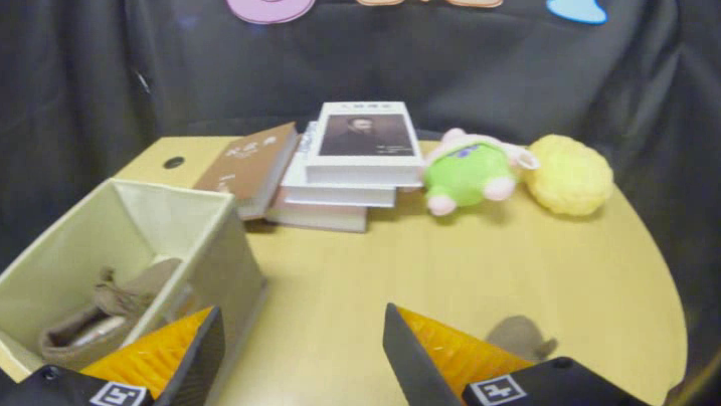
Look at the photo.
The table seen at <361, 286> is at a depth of 392 mm.
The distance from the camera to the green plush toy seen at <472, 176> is 430 mm.
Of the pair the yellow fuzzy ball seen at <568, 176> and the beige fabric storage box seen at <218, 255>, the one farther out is the yellow fuzzy ball.
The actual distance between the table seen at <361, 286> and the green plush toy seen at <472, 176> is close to 220 mm.
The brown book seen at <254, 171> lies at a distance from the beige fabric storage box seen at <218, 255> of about 265 mm.
